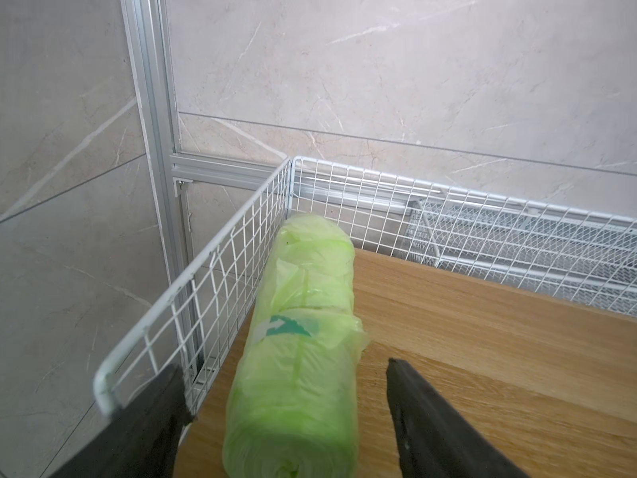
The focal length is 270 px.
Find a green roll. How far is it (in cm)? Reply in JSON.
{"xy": [290, 409], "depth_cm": 7.9}
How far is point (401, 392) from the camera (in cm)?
8.6
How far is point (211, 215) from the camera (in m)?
0.455
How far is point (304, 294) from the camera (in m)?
0.117
